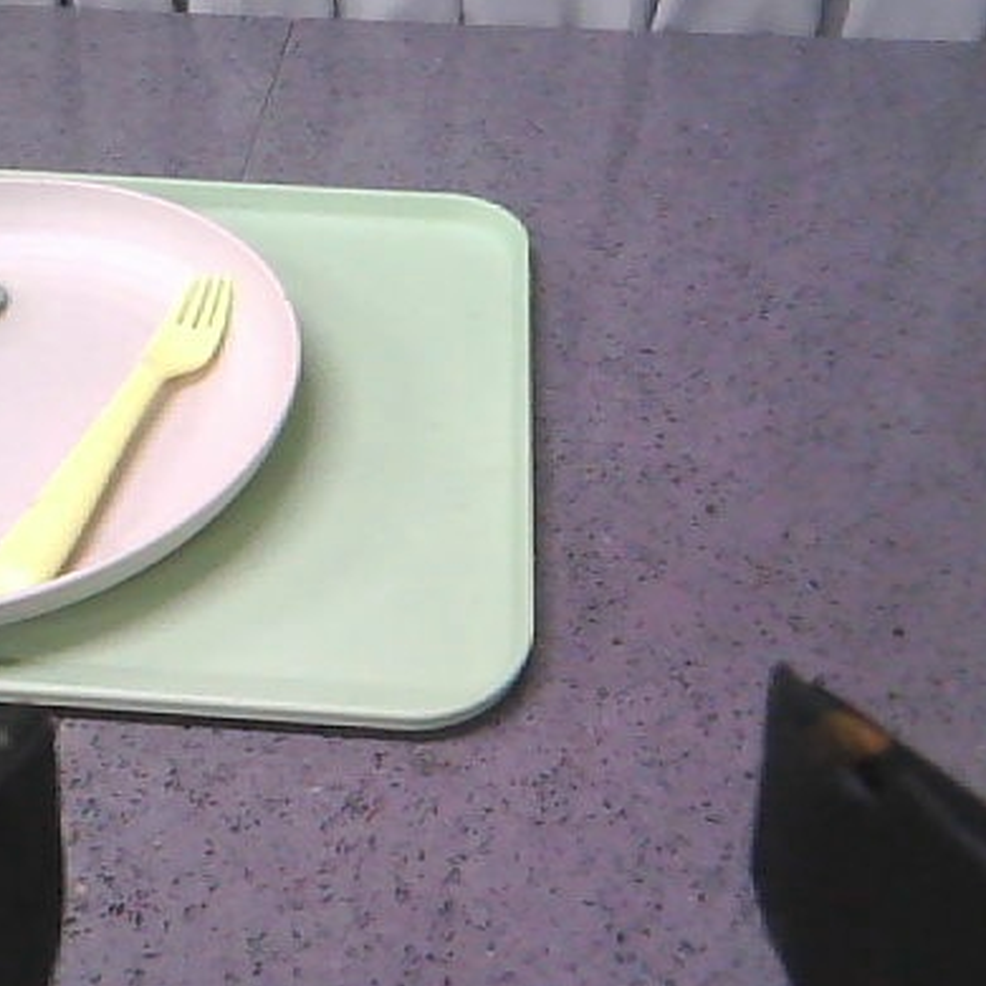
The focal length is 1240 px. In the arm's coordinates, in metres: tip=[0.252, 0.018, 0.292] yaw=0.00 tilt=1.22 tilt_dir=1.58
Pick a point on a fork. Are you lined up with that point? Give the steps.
Fork: at (34, 552)
Spot straight below the gripper: below the picture
Gap right in the picture ≈ -0.114 m
Gap up in the picture ≈ 0.200 m
Picture right, in the arm's axes = (cos(yaw), sin(yaw)) = (cos(0.00), sin(0.00)) = (1.000, 0.000)
Picture up, in the arm's axes = (-sin(yaw), cos(yaw)) = (0.000, 1.000)
Move = gap right · picture right + gap up · picture up = -0.114 · (1.000, 0.000) + 0.200 · (0.000, 1.000) = (-0.114, 0.200) m
New position = tip + move = (0.252, 0.018) + (-0.114, 0.200) = (0.138, 0.218) m
Distance to move = √((-0.114)² + 0.200²) = 0.230 m
Lined up (within 0.02 m)? 0.230 ≥ 0.02, so no
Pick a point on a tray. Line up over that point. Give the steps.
Tray: at (352, 595)
Spot straight below the gripper: below the picture
Gap right in the picture ≈ -0.017 m
Gap up in the picture ≈ 0.188 m
Picture right, in the arm's axes = (cos(yaw), sin(yaw)) = (cos(0.00), sin(0.00)) = (1.000, 0.000)
Picture up, in the arm's axes = (-sin(yaw), cos(yaw)) = (0.000, 1.000)
Move = gap right · picture right + gap up · picture up = -0.017 · (1.000, 0.000) + 0.188 · (0.000, 1.000) = (-0.017, 0.188) m
New position = tip + move = (0.252, 0.018) + (-0.017, 0.188) = (0.235, 0.206) m
Distance to move = √((-0.017)² + 0.188²) = 0.189 m
Lined up before moving (within 0.02 m)? 0.189 ≥ 0.02, so no
